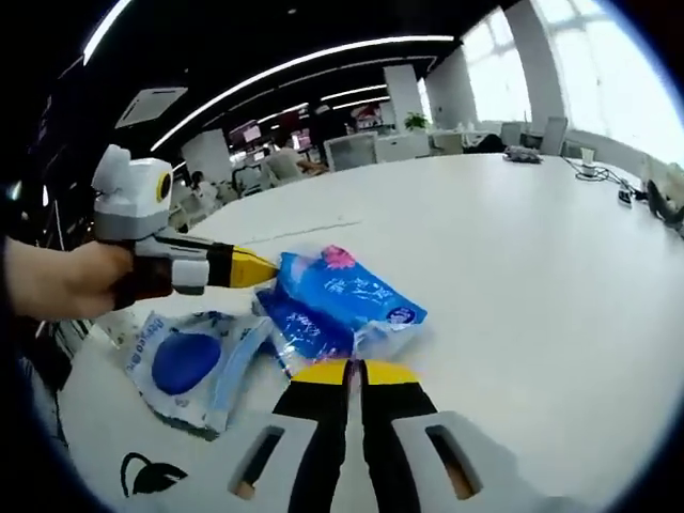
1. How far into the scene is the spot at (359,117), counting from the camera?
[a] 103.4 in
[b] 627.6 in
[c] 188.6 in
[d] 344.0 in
[c] 188.6 in
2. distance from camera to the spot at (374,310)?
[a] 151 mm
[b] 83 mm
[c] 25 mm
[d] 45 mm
[a] 151 mm
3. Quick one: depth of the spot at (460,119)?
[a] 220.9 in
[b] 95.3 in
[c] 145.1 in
[c] 145.1 in
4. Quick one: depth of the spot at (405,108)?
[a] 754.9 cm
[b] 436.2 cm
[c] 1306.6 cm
[b] 436.2 cm
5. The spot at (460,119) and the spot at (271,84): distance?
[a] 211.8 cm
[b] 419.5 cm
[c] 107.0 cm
[b] 419.5 cm
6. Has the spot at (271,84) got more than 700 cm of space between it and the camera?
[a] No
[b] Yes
[a] No
